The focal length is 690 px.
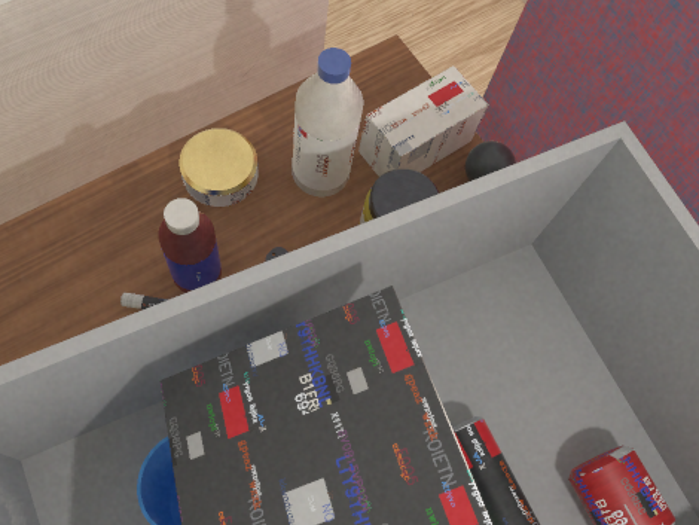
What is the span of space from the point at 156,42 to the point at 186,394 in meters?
0.55

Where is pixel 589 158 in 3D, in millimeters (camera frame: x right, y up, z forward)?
(205, 89, 603)

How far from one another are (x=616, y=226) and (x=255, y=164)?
373 mm

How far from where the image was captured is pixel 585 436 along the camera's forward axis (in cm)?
71.1

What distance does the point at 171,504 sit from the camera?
63.6 cm

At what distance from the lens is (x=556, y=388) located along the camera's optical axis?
72.7 centimetres

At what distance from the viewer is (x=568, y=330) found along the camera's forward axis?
2.473 ft

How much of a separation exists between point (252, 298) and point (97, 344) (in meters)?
0.12

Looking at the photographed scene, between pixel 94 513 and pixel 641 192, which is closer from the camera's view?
pixel 641 192

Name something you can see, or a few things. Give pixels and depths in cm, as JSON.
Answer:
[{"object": "bottle", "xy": [326, 125], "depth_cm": 66.2}, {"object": "ball", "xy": [488, 159], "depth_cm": 76.7}, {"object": "box", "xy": [423, 124], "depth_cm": 75.1}]

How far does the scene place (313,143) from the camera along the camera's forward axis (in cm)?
69.2

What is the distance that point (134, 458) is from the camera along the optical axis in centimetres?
65.6

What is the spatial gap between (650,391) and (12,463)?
1.985ft

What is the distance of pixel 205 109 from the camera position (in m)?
1.08

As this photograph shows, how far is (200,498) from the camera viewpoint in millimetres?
470

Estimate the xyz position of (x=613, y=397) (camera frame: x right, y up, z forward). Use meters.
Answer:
(0.274, -0.141, 0.730)
